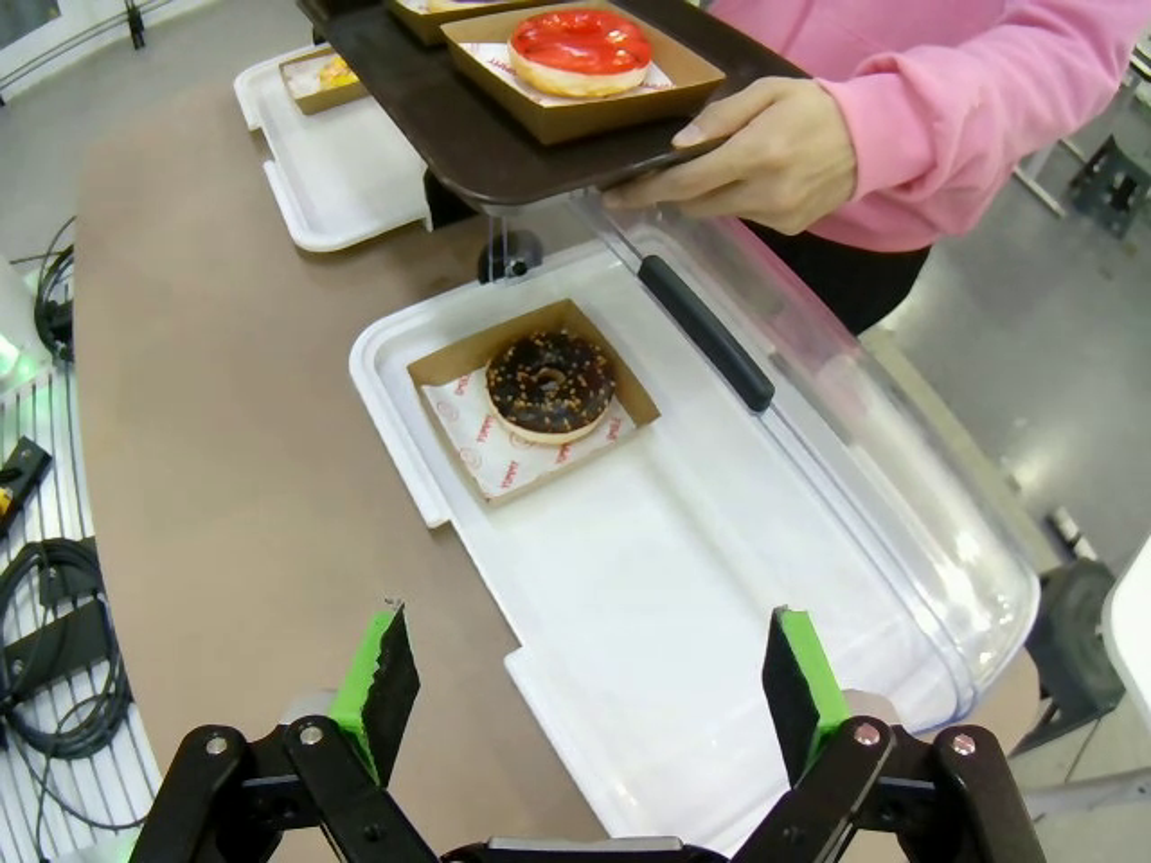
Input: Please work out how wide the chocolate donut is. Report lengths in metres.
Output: 0.093
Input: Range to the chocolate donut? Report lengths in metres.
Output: 0.476
